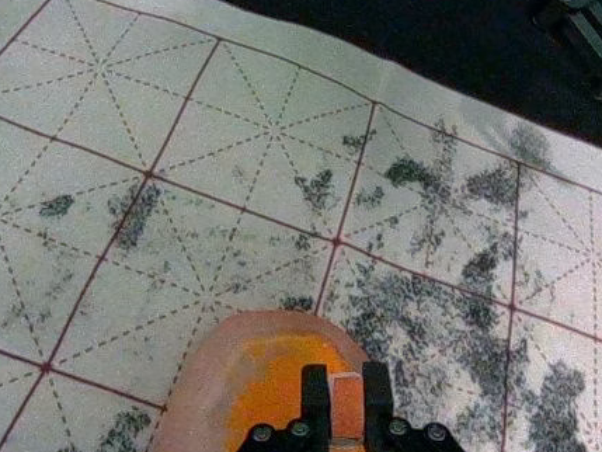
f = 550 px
Guess how far the point at [65, 292] is from the lens. Report lengths in centimetres.
Answer:
about 23.7 cm
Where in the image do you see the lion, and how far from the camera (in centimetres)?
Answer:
lion not found
Where along the depth axis is the point at [584, 230], counting from the camera? Report lengths in centimetres.
Answer:
about 32.1 cm
Can you see the orange ink?
Answer:
yep
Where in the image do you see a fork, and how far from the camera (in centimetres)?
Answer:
not in frame
